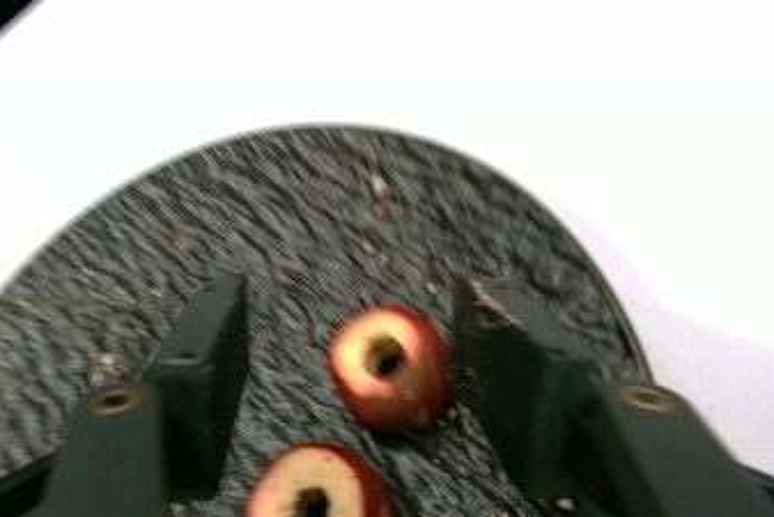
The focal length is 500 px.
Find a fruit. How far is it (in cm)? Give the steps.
Location: (318, 508)
Edges: (251, 497), (387, 497)
Apparent size = 387 - 251 = 136 px
Physical size ≈ 2.9 cm
Distance = focal length × physical size / apparent size = 500 × 2.9 / 136 = 10.7 cm
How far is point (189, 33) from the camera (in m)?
0.307
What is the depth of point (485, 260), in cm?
13.3
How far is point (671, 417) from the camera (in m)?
0.061
